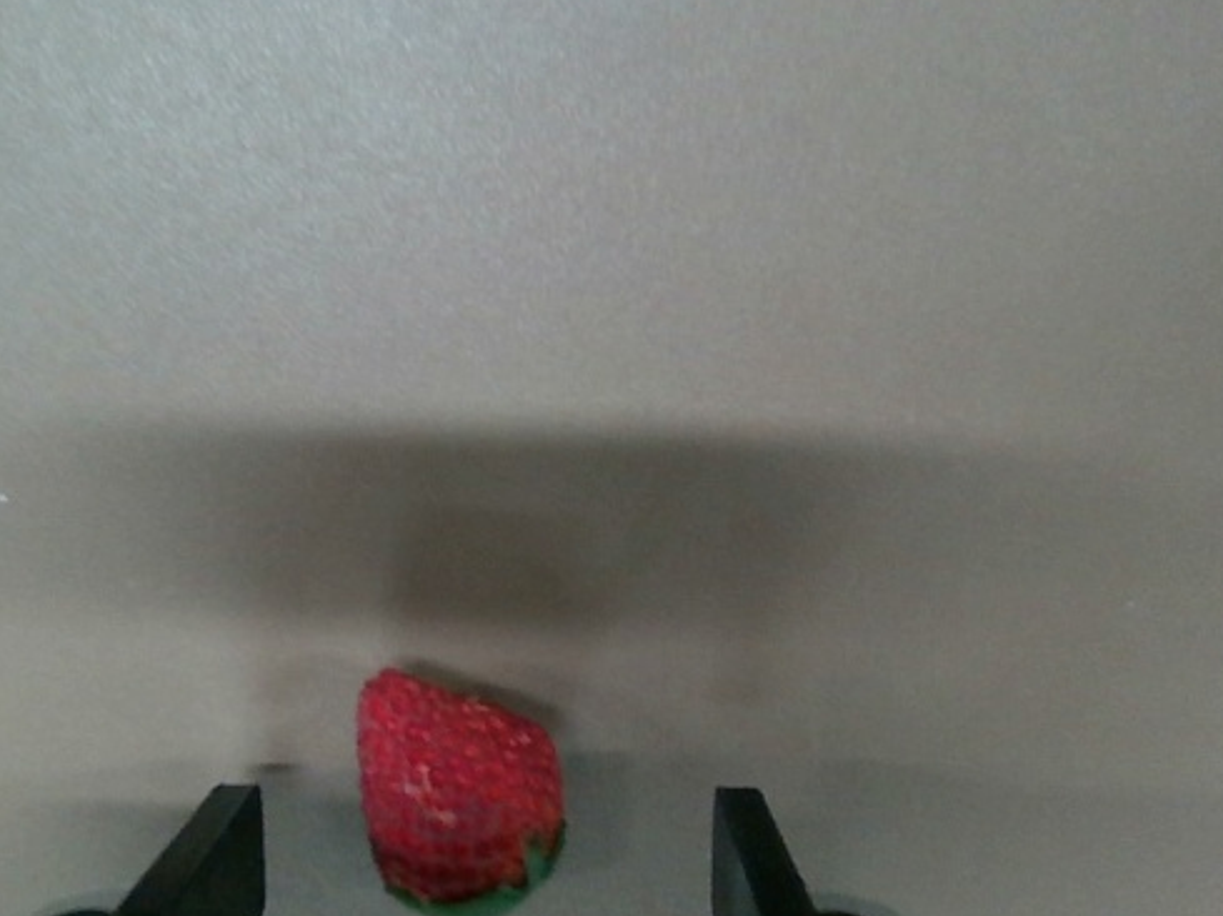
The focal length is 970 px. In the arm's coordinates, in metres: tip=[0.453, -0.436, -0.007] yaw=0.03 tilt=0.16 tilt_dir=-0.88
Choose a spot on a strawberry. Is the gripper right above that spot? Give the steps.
Strawberry: pixel (461, 787)
Where the gripper would land: (487, 825)
Offset right in the picture: about -0.004 m
Offset up in the picture: about 0.022 m
Picture right, in the arm's axes = (cos(yaw), sin(yaw)) = (cos(0.03), sin(0.03)) = (1.000, 0.030)
Picture up, in the arm's axes = (-sin(yaw), cos(yaw)) = (-0.030, 1.000)
Move = offset right * picture right + offset up * picture up = -0.004 * (1.000, 0.030) + 0.022 * (-0.030, 1.000) = (-0.005, 0.022) m
Target = tip + move = (0.453, -0.436) + (-0.005, 0.022) = (0.448, -0.414) m
Length of the move = sqrt((-0.005)^2 + 0.022^2) = 0.023 m
Lined up (within 0.02 m)? 0.023 >= 0.02, so no
